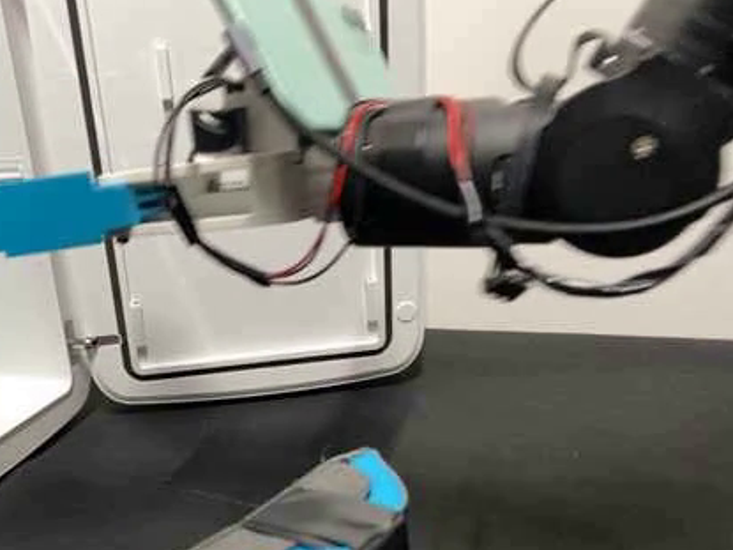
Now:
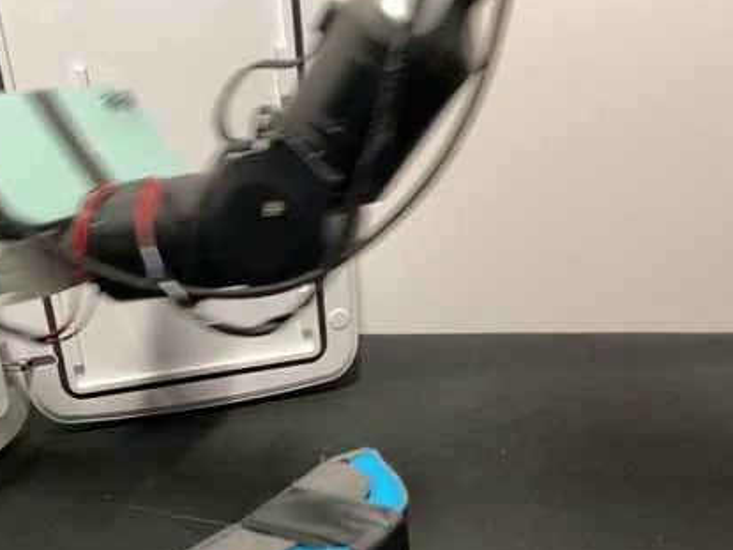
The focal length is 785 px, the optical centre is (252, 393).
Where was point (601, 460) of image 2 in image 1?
[680, 471]
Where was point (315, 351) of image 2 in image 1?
[379, 343]
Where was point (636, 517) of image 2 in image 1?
[719, 533]
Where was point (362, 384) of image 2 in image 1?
[424, 380]
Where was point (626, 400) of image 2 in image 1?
[706, 409]
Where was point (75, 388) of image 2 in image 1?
[137, 369]
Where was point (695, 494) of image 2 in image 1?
out of view
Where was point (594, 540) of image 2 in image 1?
out of view
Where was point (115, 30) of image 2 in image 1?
[198, 9]
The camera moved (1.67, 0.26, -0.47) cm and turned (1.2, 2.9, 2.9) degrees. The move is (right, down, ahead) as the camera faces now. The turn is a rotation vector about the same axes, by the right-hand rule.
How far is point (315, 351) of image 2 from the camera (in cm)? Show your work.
In image 1: (379, 343)
Lens distortion: small
Corrected for the turn = (379, 343) rotated by (-1.2, -2.9, -2.9) degrees = (336, 354)
Parallax in x = 336 − 315 = 21 px
Pixels from centre = 336 − 252 = 84 px
Depth = (focal length × move right − pixels from centre × move ahead) / parallax = (785 × 1.67 − 84 × (-0.47)) / 21 = (1310.95 − (-39.48)) / 21 = 1350.43 / 21 = 64.3 cm
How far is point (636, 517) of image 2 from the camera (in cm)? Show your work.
In image 1: (719, 533)
Lens distortion: too large to triangulate
Depth by eye ≈ 43.1 cm
